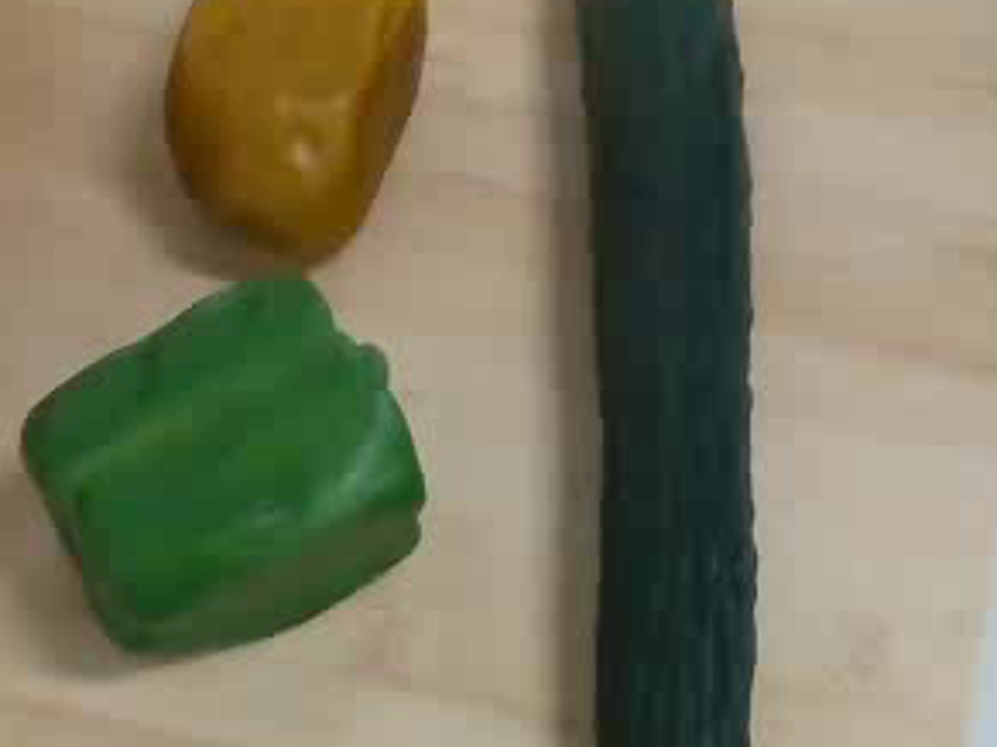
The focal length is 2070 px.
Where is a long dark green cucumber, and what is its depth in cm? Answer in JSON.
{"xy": [656, 22], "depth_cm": 50.3}
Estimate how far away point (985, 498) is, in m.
0.491
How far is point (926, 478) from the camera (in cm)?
49.2
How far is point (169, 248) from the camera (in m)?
0.510
